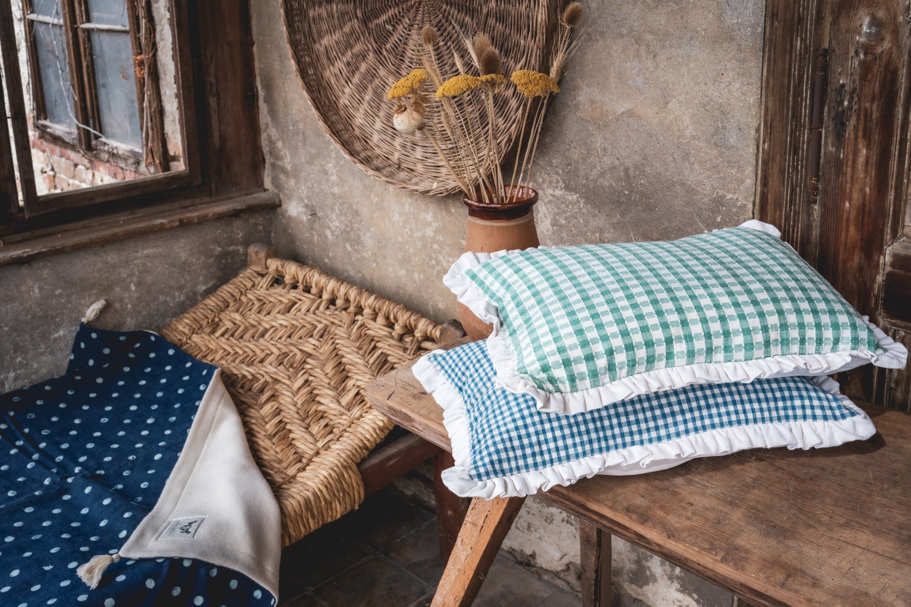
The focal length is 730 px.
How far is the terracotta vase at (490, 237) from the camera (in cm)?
127.9
